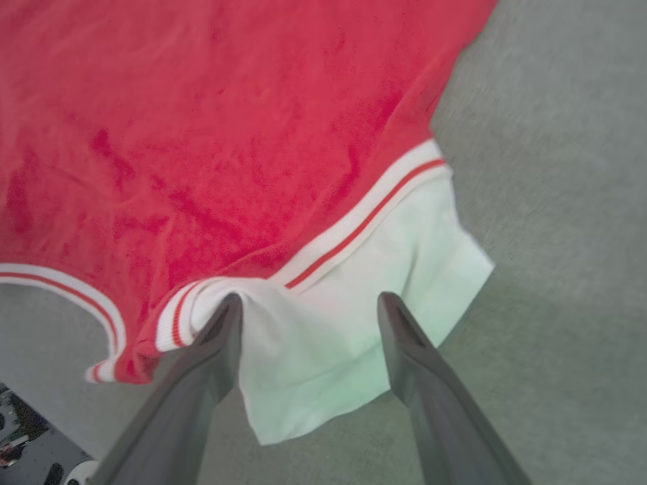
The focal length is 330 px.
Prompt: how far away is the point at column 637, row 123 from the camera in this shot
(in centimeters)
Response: That's 18.6 centimeters.

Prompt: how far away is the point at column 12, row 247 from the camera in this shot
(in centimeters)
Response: That's 21.0 centimeters.

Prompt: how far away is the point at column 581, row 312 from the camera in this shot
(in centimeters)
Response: That's 16.6 centimeters.

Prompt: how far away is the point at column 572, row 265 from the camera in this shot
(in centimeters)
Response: That's 17.1 centimeters.

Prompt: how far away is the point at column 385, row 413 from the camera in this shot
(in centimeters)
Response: That's 17.0 centimeters.

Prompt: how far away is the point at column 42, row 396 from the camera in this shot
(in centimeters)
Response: That's 20.6 centimeters.

